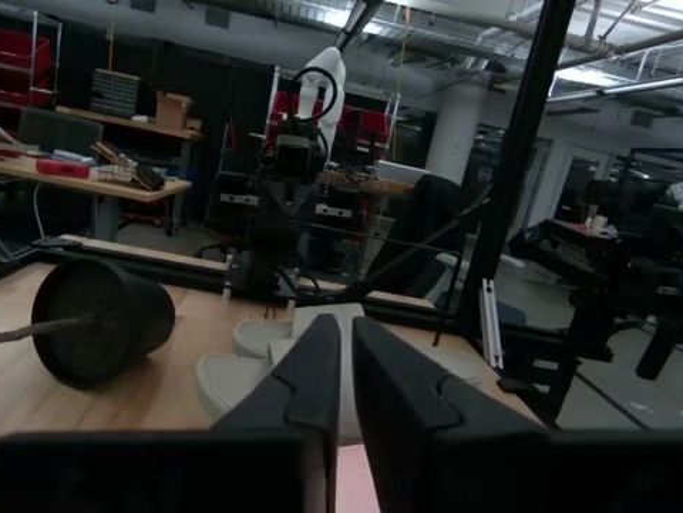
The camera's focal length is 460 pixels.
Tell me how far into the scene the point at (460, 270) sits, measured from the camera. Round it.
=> 0.85 m.
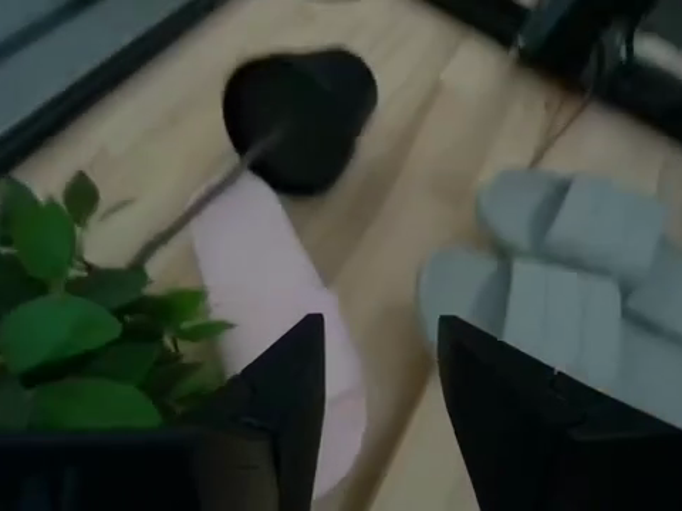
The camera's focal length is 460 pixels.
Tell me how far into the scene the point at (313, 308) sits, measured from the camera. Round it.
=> 0.32 m.
